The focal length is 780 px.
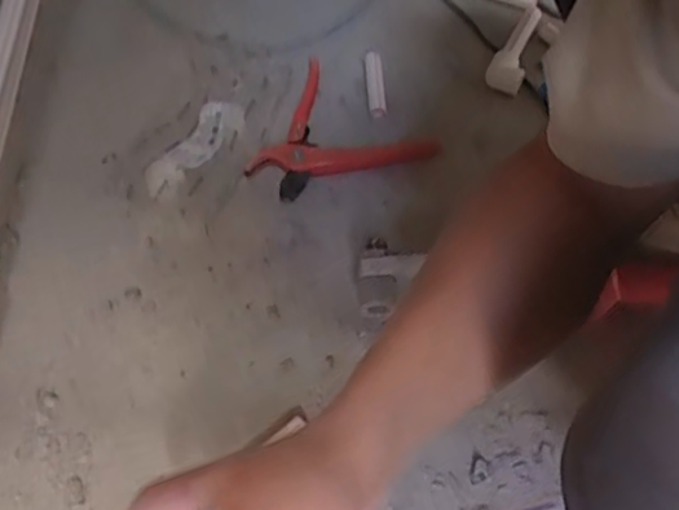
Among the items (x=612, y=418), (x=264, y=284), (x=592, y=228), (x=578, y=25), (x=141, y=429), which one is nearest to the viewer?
(x=612, y=418)

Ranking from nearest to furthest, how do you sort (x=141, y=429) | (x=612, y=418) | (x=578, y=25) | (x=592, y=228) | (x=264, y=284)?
(x=612, y=418)
(x=578, y=25)
(x=592, y=228)
(x=141, y=429)
(x=264, y=284)

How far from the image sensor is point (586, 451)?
0.833 ft

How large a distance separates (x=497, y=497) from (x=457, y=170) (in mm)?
367

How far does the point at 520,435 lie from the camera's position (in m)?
0.677

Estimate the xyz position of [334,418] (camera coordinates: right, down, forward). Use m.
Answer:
(-0.002, 0.073, 0.346)

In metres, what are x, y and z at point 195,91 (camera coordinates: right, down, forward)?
(-0.169, -0.192, 0.910)

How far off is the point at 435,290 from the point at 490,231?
2.03 inches

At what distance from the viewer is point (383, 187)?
0.853 m

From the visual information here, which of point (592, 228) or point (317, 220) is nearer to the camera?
point (592, 228)

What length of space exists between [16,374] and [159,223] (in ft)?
0.662

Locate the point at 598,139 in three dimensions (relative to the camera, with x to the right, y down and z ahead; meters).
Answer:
(0.128, -0.057, 0.386)

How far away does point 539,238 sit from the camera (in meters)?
0.425

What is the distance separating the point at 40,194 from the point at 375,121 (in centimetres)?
37.8

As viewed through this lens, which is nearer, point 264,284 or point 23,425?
point 23,425

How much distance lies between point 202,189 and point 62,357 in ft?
0.717

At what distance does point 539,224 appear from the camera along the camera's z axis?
42.5 cm

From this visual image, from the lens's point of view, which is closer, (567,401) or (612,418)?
(612,418)

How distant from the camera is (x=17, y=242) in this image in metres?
0.787

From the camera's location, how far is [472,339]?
392 mm

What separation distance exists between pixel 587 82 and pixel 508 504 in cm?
39.6

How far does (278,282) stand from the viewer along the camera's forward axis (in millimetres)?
779

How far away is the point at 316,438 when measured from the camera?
337mm
